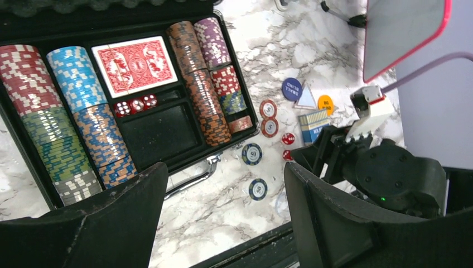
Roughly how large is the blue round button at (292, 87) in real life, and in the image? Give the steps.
True size ≈ 4.7 cm
Edges: (292, 77), (292, 100)
Apparent size = 100 − 77 = 23 px
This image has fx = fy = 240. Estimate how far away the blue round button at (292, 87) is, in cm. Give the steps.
Depth = focal length × true size / apparent size = 240 × 4.7 / 23 = 49.0 cm
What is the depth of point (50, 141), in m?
0.249
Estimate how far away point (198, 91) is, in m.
0.342
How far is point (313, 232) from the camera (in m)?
0.096
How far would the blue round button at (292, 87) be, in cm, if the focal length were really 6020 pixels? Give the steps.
Depth = focal length × true size / apparent size = 6020 × 4.7 / 23 = 1230.2 cm
